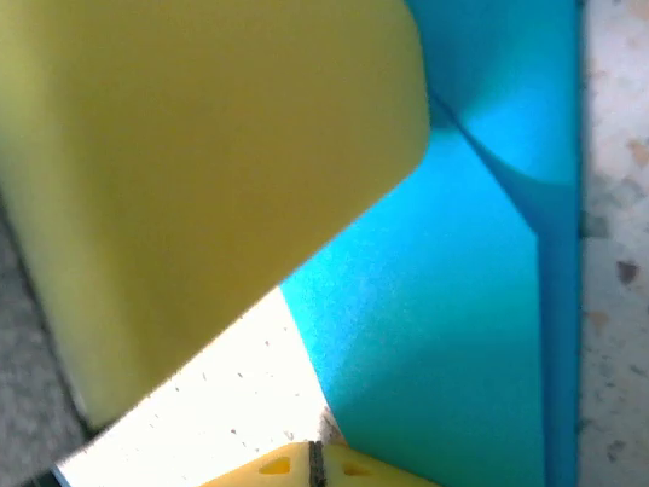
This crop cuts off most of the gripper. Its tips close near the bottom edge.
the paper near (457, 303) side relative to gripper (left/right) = right
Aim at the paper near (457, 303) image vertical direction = up
